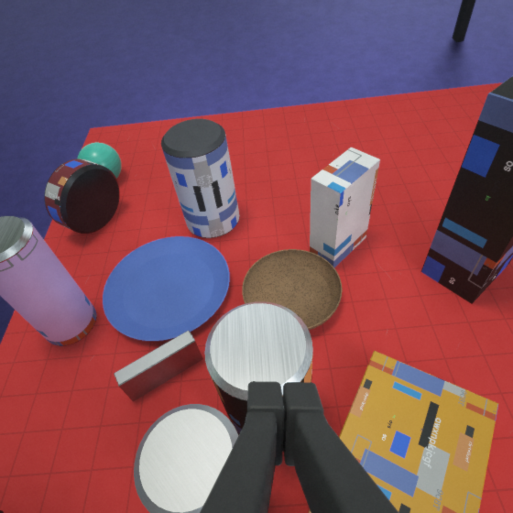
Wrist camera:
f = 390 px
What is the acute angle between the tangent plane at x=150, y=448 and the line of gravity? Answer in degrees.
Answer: 90 deg.
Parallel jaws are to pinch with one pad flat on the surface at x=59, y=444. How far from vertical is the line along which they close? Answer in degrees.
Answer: 0 deg.
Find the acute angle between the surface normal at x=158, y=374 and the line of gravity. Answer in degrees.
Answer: 90 deg.
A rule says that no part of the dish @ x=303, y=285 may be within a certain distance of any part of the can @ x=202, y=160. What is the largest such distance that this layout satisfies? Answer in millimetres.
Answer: 68 millimeters.
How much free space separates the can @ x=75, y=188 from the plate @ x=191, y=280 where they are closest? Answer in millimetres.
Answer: 68 millimeters.
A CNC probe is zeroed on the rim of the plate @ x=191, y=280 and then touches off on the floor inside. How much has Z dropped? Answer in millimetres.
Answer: 9 millimeters.
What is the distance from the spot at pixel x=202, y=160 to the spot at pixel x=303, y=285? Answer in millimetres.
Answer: 161 millimeters.
